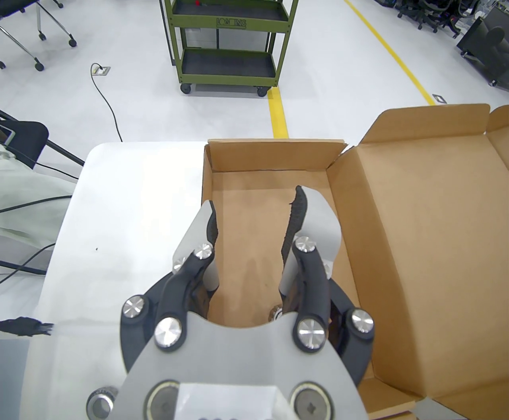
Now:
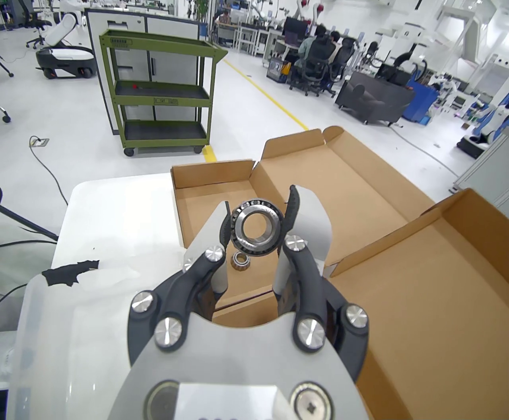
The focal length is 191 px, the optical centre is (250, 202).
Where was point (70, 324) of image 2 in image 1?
[58, 351]
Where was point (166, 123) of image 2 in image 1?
[229, 53]
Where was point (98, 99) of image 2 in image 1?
[160, 19]
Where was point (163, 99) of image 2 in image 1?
[228, 20]
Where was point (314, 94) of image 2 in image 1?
[431, 28]
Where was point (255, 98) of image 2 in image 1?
[347, 24]
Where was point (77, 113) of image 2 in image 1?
[140, 36]
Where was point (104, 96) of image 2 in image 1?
[163, 15]
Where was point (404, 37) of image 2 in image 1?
out of view
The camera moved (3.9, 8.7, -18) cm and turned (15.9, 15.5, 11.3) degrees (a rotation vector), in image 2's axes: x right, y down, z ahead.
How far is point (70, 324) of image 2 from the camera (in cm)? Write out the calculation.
Match in image 1: (58, 351)
Lens distortion: too large to triangulate
Depth ~ 25.9 cm
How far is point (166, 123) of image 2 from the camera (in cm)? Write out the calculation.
Match in image 1: (229, 53)
Lens distortion: too large to triangulate
Depth ~ 156.8 cm
